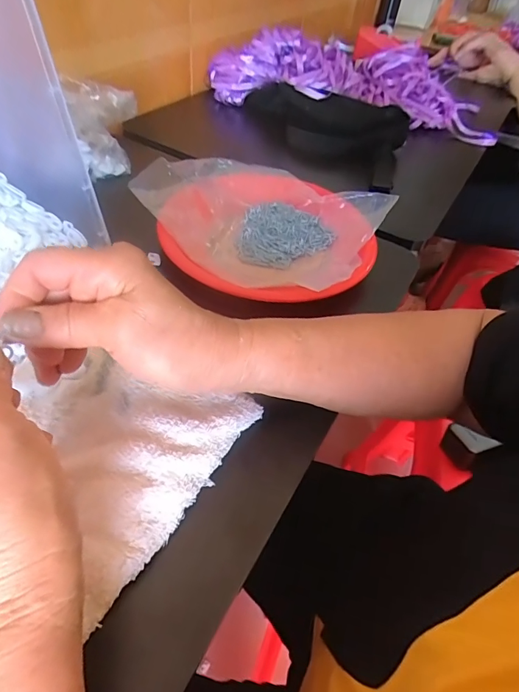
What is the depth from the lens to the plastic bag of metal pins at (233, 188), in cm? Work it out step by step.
Edge pixels: (129, 183), (370, 237)
Real size across the view ≈ 27.4 cm
Size in pixels = √((370 − 129)² + (237 − 183)²) = 247 px
Focal length ≈ 420 px
Distance from the camera = focal length × real size / size in pixels = 420 × 27.4 / 247 = 46.6 cm
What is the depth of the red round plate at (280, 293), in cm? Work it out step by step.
Edge pixels: (159, 244), (377, 258)
Real size across the view ≈ 23.7 cm
Size in pixels = √((377 − 159)² + (258 − 244)²) = 218 px
Distance from the camera = focal length × real size / size in pixels = 420 × 23.7 / 218 = 45.7 cm
